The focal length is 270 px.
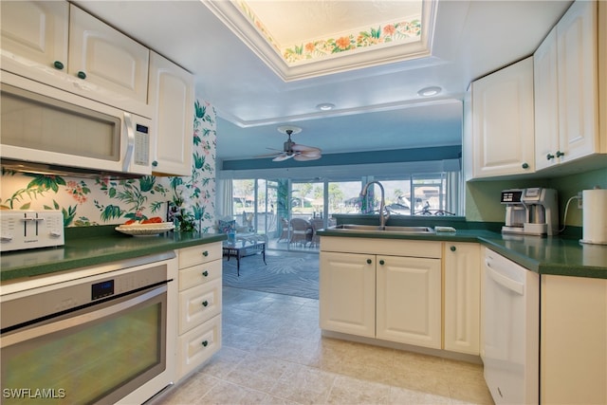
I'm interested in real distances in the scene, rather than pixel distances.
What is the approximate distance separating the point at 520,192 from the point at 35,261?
9.21 feet

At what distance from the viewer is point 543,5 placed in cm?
133

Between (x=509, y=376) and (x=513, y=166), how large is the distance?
133cm

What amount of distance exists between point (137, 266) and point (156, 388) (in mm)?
643

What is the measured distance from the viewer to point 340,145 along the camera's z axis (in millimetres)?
5684

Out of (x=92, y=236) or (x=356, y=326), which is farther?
(x=356, y=326)

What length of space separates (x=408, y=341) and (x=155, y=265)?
1.74 m

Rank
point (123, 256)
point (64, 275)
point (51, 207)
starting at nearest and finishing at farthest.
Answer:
point (64, 275)
point (123, 256)
point (51, 207)

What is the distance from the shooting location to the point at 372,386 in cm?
163

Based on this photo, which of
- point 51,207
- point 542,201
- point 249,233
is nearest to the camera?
point 51,207

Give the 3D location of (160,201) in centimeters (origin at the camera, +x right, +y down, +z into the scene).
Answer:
(-113, -1, 218)

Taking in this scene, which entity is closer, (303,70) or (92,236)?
(92,236)

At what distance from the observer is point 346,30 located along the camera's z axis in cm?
202

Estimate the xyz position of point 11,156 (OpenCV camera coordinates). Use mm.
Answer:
(-1155, -184, 1086)

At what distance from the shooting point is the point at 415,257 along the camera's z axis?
76.0 inches

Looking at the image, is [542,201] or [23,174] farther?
[542,201]

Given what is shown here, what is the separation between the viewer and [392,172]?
5.80 m

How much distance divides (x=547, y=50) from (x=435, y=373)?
2030mm

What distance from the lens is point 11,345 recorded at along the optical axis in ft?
2.92

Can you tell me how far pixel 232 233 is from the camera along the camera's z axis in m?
5.76

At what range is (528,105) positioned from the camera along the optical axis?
181 centimetres

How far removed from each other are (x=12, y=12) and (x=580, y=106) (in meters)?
2.52

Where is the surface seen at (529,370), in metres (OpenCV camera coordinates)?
(0.85, 0.63, 1.03)
